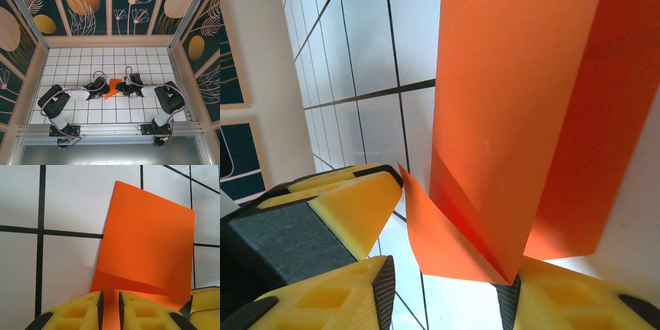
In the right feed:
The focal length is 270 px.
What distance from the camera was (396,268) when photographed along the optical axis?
26.6 cm

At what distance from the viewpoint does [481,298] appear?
14.8cm

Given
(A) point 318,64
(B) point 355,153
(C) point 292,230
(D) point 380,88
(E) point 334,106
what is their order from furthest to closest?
1. (A) point 318,64
2. (E) point 334,106
3. (B) point 355,153
4. (D) point 380,88
5. (C) point 292,230

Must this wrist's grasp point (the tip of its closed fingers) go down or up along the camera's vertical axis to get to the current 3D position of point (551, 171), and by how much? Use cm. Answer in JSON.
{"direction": "up", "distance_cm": 3.3}

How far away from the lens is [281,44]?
1.921 feet

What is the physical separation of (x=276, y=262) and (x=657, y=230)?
0.14m

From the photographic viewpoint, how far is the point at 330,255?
115mm

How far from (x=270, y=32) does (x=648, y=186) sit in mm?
718

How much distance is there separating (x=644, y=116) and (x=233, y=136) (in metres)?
0.71

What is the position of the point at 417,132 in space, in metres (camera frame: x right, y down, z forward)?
(-0.014, -0.022, 0.172)

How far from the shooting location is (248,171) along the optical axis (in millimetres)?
597

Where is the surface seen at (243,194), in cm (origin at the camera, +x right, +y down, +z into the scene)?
(-43.8, 5.9, 60.0)

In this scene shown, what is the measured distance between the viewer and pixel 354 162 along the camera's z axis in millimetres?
319

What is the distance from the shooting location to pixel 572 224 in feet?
0.30

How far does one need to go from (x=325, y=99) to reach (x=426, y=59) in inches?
11.62

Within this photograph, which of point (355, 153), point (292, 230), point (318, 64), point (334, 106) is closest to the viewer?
point (292, 230)

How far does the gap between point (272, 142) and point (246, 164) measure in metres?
0.07

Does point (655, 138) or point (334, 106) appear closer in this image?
point (655, 138)

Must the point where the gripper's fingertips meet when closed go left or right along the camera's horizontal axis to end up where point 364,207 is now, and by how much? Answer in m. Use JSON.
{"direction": "left", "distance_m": 0.036}

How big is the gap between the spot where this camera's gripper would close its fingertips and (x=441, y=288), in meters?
0.11

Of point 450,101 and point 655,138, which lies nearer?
point 655,138

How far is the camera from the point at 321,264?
11.6cm

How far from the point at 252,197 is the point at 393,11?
614 mm

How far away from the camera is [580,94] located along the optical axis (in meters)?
0.08

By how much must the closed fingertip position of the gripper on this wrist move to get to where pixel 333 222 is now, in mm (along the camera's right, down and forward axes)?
(-46, -12, 19)

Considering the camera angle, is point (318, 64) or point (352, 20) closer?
point (352, 20)

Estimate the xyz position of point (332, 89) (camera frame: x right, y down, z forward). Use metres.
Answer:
(-0.133, -0.097, 0.337)
